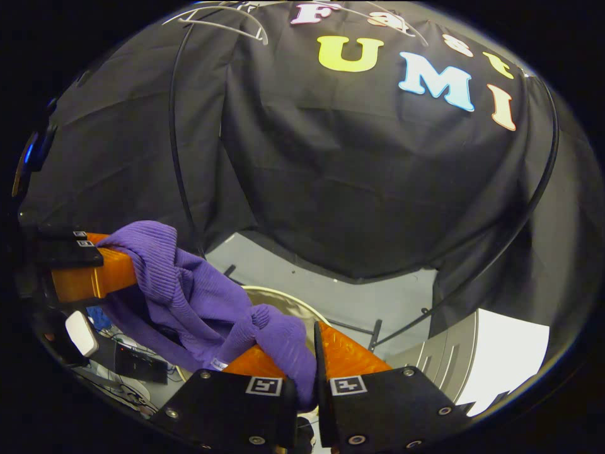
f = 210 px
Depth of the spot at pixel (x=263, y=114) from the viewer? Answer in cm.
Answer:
80.8 centimeters.
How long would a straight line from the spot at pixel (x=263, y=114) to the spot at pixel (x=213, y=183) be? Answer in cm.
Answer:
51.4 centimeters.
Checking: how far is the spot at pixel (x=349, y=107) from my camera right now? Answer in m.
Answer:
0.682 meters.
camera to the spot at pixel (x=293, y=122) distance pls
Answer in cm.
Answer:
79.0 centimeters.
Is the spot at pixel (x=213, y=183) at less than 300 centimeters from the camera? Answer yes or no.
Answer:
Yes.
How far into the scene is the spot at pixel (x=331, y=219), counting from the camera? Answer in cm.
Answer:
100.6 centimeters.
